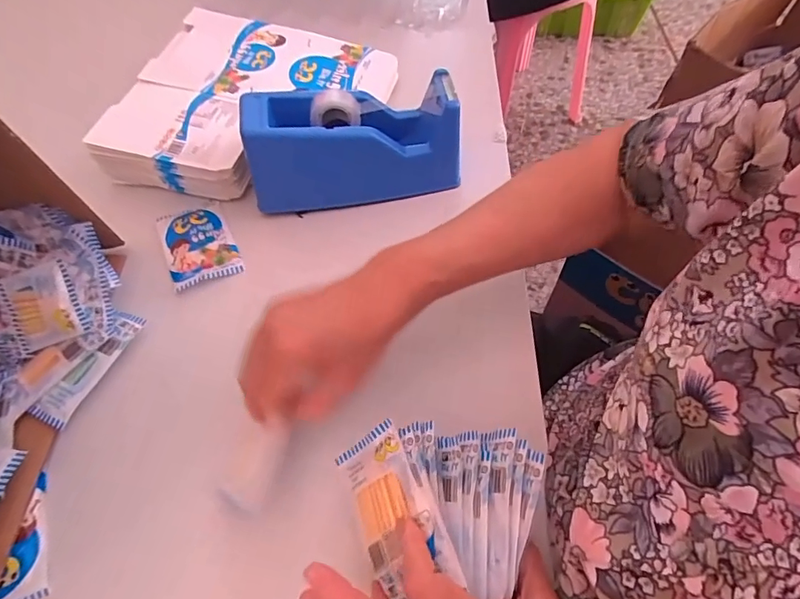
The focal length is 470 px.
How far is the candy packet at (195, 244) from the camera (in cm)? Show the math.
Edge pixels: (187, 209), (210, 280)
True span ≈ 7.2 cm
Apparent span = √((210 − 187)² + (280 − 209)²) = 75 px
Distance from the camera = focal length × true span / apparent span = 470 × 7.2 / 75 = 45.1 cm
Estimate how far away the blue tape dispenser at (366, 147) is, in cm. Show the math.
Edge pixels: (245, 154), (460, 126)
True span ≈ 20.9 cm
Apparent span = √((460 − 245)² + (154 − 126)²) = 217 px
Distance from the camera = focal length × true span / apparent span = 470 × 20.9 / 217 = 45.3 cm
